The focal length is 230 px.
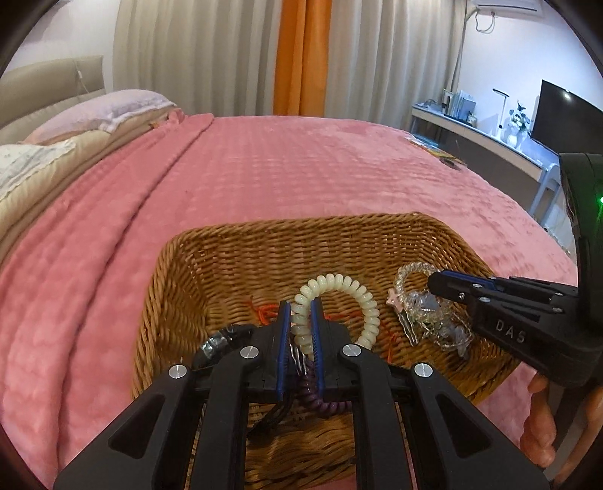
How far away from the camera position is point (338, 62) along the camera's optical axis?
4.555ft

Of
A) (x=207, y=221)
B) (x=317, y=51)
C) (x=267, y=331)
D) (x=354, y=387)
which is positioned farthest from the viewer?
(x=317, y=51)

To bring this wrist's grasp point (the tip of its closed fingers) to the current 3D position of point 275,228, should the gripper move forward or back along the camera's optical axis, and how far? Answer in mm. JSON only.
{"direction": "forward", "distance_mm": 67}

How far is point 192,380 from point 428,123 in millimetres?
2456

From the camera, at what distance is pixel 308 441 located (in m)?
0.108

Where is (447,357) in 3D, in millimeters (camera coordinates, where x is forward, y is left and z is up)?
(158, -127, -94)

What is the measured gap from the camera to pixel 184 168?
0.444 metres

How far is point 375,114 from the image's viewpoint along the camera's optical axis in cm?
170.1

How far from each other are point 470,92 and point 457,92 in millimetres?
148

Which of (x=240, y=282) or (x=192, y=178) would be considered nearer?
(x=240, y=282)

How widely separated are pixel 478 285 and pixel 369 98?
6.610ft

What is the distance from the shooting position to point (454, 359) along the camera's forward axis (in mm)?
156

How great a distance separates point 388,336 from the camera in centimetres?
17.3

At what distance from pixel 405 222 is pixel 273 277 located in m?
0.148

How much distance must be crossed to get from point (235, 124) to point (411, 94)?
1.705m

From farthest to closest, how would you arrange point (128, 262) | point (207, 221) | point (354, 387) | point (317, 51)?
point (317, 51) → point (207, 221) → point (128, 262) → point (354, 387)

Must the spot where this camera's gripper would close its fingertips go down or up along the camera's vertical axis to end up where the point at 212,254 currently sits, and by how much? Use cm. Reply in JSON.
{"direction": "up", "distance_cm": 3.1}

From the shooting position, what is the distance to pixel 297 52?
4.156 feet

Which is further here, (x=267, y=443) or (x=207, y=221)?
(x=207, y=221)

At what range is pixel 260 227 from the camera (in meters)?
0.194

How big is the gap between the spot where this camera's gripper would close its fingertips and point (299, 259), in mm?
86

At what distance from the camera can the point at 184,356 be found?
12.8cm

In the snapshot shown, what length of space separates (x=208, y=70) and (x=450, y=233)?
6.110 feet

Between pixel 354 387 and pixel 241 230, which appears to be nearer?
pixel 354 387

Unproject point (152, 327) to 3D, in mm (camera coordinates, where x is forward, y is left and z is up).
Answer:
(110, 87, -45)

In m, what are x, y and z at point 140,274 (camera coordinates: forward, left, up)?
(0.208, 0.175, -0.027)

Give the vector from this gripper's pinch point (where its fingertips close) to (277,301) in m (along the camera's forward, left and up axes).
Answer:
(0.070, 0.021, -0.010)
